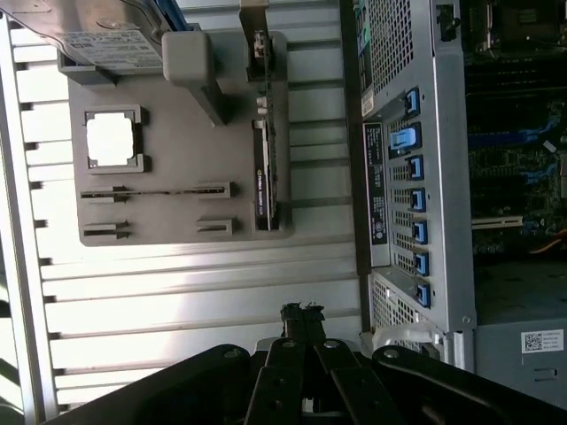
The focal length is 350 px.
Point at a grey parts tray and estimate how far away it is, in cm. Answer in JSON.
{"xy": [191, 167], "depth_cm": 35.1}
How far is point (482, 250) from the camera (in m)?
0.34
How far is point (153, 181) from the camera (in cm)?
35.1
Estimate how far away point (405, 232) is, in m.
0.31
